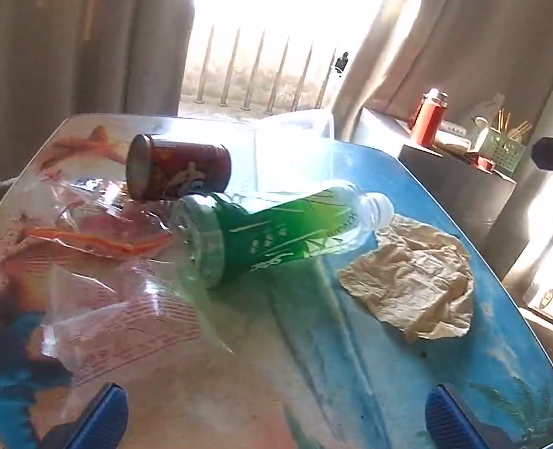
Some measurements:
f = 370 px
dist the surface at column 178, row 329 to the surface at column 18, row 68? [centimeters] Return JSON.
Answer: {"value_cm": 122.0}
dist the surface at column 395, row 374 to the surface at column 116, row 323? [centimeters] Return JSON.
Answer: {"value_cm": 20.8}
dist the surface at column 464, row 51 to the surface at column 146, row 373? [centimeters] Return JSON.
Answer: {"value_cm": 144.3}
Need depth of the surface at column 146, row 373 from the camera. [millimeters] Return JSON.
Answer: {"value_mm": 203}
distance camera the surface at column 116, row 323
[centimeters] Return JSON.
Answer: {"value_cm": 20.6}
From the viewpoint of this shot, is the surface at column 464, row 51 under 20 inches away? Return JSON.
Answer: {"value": false}
